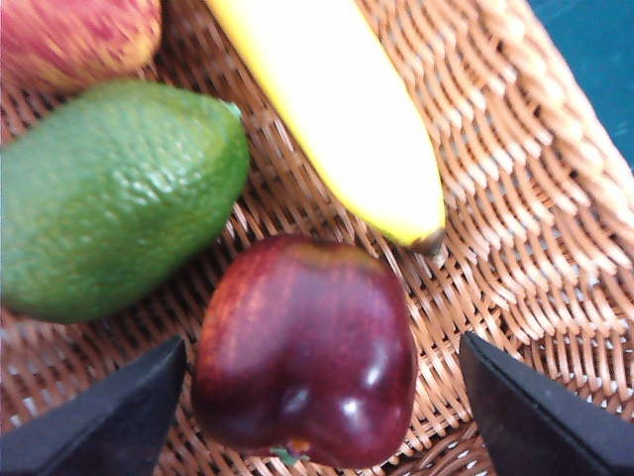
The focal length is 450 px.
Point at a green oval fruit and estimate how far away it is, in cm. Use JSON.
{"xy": [109, 198], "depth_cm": 11.3}
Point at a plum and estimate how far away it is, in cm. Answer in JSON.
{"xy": [307, 352], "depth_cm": 10.8}
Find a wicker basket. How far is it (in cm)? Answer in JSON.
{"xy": [535, 228], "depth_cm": 14.1}
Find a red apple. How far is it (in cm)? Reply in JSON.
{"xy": [69, 35], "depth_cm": 11.9}
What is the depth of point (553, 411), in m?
0.082
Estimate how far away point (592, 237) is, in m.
0.129
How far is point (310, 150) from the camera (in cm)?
13.9
